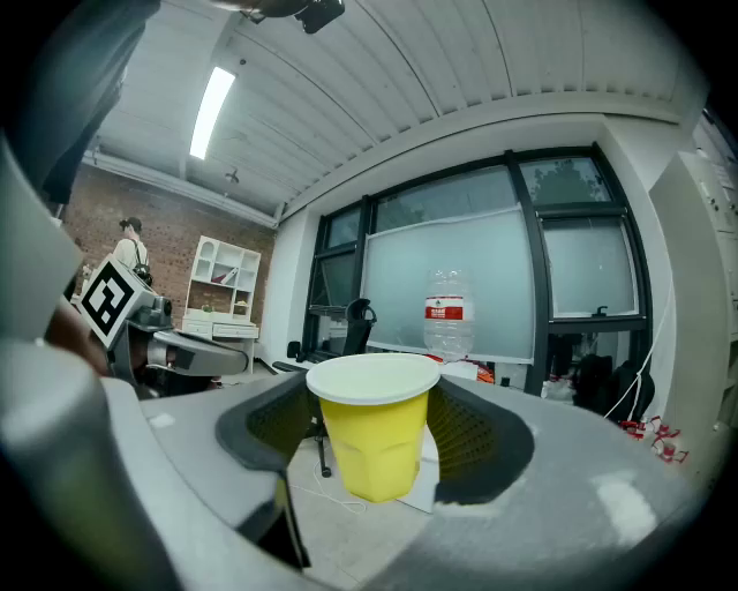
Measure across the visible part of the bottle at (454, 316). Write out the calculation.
Actual span ≈ 21.2 cm
Edge pixels: (424, 316), (473, 316)
Span in pixels = 473 − 424 = 49 px
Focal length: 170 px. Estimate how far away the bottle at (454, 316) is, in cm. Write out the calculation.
Distance from the camera = focal length × actual span ÷ span in pixels = 170 × 21.2 ÷ 49 = 73.6 cm
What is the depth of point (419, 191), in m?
1.689
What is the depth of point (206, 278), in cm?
188.9
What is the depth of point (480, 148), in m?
1.129
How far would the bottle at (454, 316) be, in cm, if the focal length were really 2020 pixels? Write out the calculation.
Distance from the camera = focal length × actual span ÷ span in pixels = 2020 × 21.2 ÷ 49 = 874.0 cm
